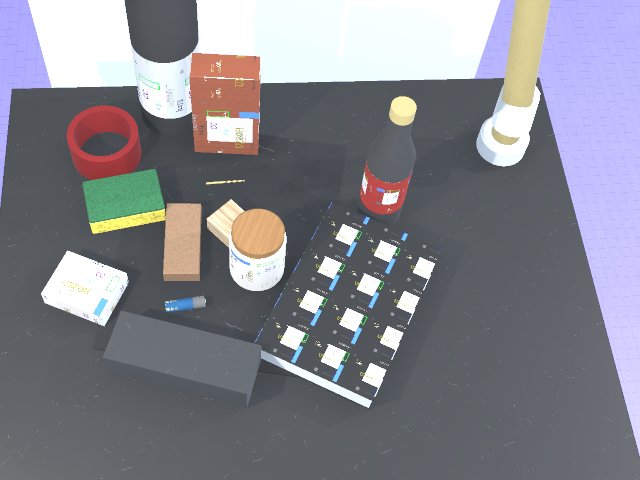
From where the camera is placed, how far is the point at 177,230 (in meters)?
1.21

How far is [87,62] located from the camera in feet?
5.51

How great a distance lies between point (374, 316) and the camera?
115.7 cm

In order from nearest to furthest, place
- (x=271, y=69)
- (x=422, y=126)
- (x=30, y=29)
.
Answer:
(x=422, y=126)
(x=271, y=69)
(x=30, y=29)

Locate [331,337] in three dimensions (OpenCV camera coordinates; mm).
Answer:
(14, 120, 1138)

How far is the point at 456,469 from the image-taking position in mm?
1103

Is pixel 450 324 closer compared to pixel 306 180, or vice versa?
pixel 450 324

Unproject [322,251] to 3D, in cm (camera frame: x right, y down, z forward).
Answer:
(0.3, 1.5, 119.8)

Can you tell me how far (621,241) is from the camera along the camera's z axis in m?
2.17

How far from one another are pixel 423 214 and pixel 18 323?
553mm

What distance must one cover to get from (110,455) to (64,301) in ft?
0.65

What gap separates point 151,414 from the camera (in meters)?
1.11

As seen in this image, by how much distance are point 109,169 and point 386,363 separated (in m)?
0.46

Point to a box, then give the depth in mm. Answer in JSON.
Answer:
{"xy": [182, 242], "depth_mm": 1204}

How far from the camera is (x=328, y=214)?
4.027 feet

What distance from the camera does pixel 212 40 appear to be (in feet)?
5.44

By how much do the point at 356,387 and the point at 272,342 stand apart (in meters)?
0.12

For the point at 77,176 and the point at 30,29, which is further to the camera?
the point at 30,29
